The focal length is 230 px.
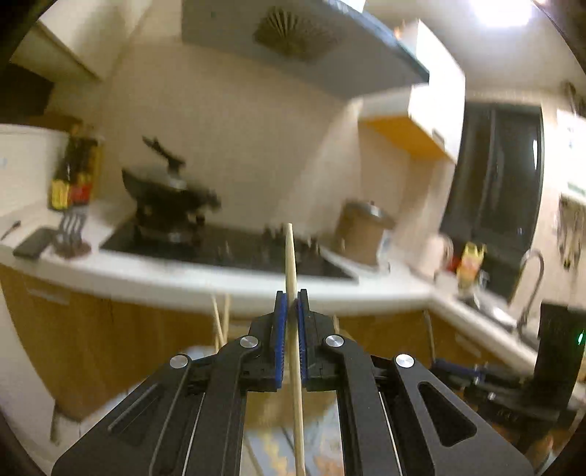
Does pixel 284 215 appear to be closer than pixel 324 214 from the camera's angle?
Yes

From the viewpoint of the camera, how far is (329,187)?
1.12 m

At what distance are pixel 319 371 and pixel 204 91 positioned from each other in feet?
3.33

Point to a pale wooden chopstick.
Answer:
(292, 264)

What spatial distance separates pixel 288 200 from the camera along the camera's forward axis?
3.458 feet

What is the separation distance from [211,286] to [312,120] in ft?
2.97

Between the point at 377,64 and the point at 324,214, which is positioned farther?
the point at 324,214

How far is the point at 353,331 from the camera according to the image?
0.66 metres

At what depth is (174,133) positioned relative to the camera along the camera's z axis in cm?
74.4

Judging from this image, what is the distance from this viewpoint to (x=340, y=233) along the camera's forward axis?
953 mm

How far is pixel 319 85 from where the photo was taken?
2.970 feet

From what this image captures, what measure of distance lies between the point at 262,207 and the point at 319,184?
30.9cm

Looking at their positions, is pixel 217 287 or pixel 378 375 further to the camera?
pixel 217 287

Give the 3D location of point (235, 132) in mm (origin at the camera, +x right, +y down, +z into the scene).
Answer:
(-243, -466, 849)

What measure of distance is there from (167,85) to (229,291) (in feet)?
2.86

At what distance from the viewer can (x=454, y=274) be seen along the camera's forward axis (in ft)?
4.03

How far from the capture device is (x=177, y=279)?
0.38 meters

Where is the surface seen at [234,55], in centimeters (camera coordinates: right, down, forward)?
(-25.4, -82.1, 70.6)
